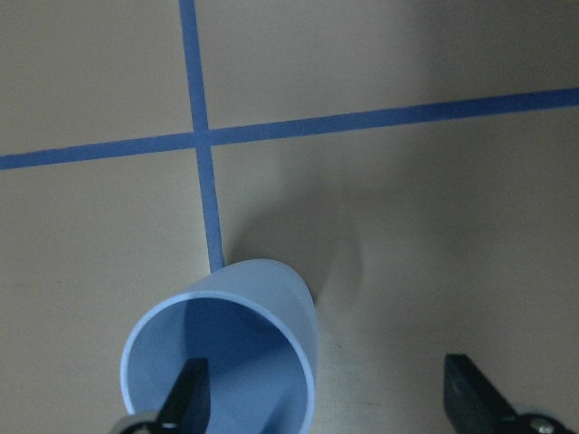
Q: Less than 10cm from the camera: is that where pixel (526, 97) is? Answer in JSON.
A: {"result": false}
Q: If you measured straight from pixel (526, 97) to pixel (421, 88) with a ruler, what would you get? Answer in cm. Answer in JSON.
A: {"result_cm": 5.3}
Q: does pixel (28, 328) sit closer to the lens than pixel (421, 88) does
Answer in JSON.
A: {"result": false}
